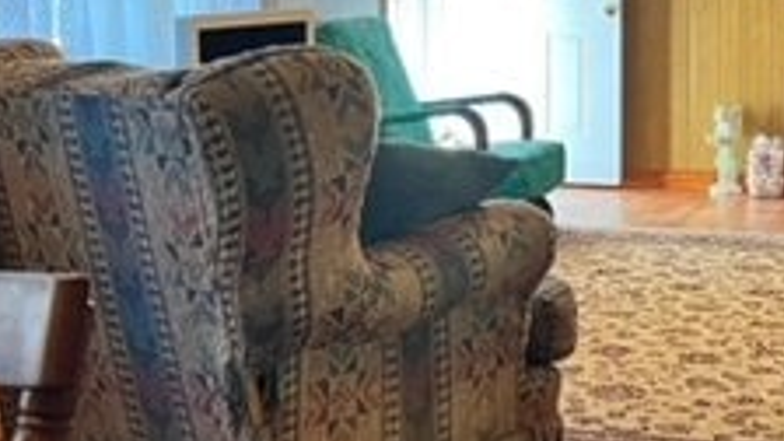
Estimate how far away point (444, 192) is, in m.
2.771
